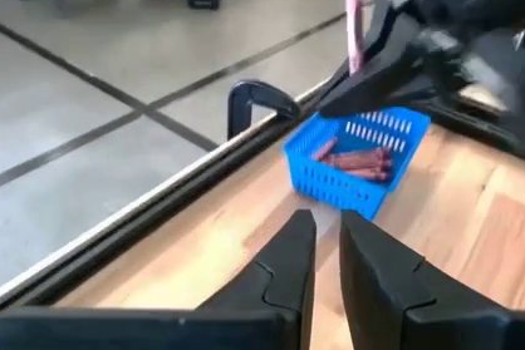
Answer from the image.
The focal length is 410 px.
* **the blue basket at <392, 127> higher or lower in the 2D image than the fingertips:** higher
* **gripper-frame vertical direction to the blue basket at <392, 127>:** down
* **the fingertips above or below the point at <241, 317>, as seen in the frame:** above
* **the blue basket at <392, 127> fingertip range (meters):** 0.389
